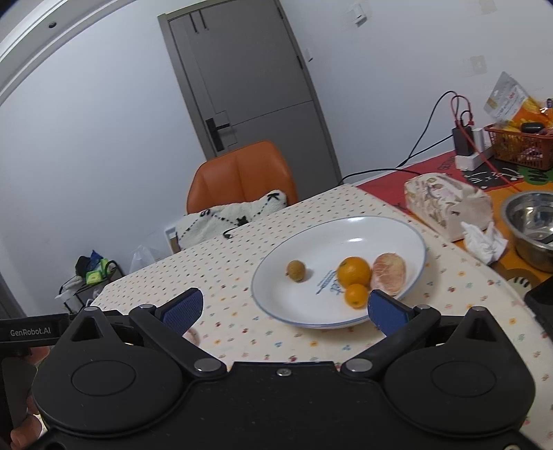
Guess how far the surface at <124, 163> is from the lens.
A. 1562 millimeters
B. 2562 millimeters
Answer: A. 1562 millimeters
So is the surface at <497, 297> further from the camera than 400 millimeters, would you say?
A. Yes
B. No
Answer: B. No
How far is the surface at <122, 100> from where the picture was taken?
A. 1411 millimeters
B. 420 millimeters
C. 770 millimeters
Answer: A. 1411 millimeters
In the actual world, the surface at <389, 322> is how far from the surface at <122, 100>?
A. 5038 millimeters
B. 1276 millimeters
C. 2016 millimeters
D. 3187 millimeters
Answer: C. 2016 millimeters
